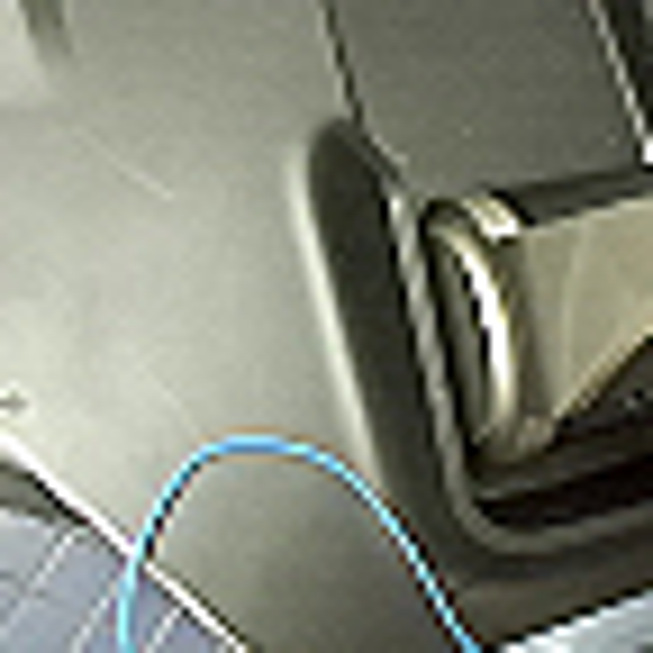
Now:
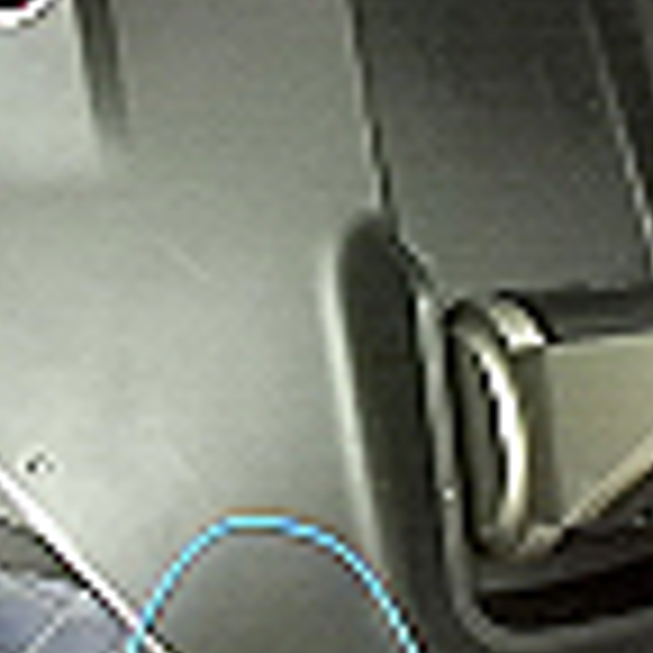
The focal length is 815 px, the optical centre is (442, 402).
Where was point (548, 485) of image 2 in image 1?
[536, 377]
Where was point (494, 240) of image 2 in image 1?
[470, 135]
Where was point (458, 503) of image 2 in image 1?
[448, 406]
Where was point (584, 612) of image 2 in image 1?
[589, 507]
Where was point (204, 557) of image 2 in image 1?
[194, 482]
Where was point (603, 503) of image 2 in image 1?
[593, 389]
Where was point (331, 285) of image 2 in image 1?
[301, 193]
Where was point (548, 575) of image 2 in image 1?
[553, 477]
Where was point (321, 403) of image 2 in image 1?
[302, 316]
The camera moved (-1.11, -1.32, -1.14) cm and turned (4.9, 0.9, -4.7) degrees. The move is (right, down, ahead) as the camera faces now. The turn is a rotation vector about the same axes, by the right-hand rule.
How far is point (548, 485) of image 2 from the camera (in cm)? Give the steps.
Match in image 1: (536, 377)
Lens distortion: small
Without the rotation = (536, 377) rotated by (-4.9, -0.9, 4.7) degrees = (522, 454)
Shift in y = 454 - 485 = -31 px
Pixels from centre = 454 - 402 = 52 px
Depth = (focal length * move down - pixels from centre * move ahead) / shift = (815 * (-1.32) - 52 * (-1.14)) / (-31) = (-1075.8 - (-59.28)) / (-31) = -1016.52 / (-31) = 32.8 cm
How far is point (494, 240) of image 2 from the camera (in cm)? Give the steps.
Match in image 1: (470, 135)
Lens distortion: small
Without the rotation = (470, 135) rotated by (-4.9, -0.9, 4.7) degrees = (475, 213)
Shift in y = 213 - 240 = -27 px
Pixels from centre = 213 - 402 = -189 px
Depth = (focal length * move down - pixels from centre * move ahead) / shift = (815 * (-1.32) - (-189) * (-1.14)) / (-27) = (-1075.8 - 215.46) / (-27) = -1291.26 / (-27) = 47.8 cm
